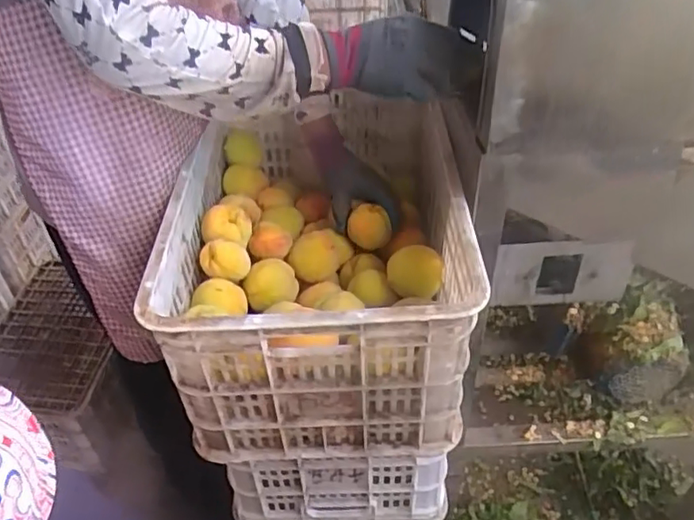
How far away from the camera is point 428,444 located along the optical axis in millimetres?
763

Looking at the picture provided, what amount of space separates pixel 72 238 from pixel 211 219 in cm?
17.6

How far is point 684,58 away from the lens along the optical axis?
70.4cm

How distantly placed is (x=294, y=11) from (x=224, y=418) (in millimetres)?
521

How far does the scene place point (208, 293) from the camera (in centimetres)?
73.6

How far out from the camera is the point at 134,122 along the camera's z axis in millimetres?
673

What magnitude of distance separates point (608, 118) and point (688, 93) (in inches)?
3.47

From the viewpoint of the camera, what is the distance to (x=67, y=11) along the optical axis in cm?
53.9

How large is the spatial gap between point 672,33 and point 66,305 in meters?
1.539

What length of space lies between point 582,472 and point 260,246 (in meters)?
1.082

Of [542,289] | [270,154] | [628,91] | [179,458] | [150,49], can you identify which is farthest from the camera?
[179,458]

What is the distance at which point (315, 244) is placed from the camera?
80.8 cm

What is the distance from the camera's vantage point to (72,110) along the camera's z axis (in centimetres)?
67.0

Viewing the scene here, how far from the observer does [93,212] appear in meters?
0.730

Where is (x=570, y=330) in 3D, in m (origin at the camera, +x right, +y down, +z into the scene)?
(0.392, 0.123, 1.074)

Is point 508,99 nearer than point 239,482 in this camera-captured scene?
Yes

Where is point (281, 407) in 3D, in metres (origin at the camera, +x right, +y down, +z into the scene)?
(-0.075, 0.170, 0.695)

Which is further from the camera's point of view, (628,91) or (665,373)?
(665,373)

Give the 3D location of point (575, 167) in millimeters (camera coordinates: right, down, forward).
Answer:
(259, -105, 695)

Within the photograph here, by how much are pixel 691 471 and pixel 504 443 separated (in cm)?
70.1

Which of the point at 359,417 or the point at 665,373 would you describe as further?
the point at 665,373

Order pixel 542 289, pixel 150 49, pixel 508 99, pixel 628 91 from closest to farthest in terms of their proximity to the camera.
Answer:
pixel 150 49 < pixel 508 99 < pixel 628 91 < pixel 542 289

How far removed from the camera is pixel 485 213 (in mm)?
758
